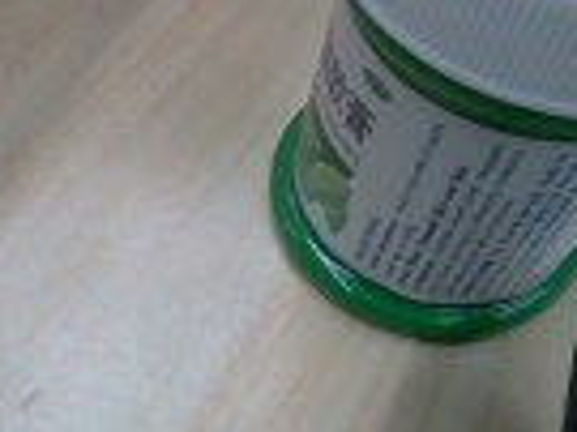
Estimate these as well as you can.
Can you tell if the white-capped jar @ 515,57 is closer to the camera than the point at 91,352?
Yes
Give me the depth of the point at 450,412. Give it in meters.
0.113 meters
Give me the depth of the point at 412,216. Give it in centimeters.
10.0 centimeters
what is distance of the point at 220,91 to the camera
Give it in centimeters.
13.3 centimeters
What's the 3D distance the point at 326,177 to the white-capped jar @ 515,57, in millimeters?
34 millimeters
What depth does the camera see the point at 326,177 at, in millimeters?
106 millimeters
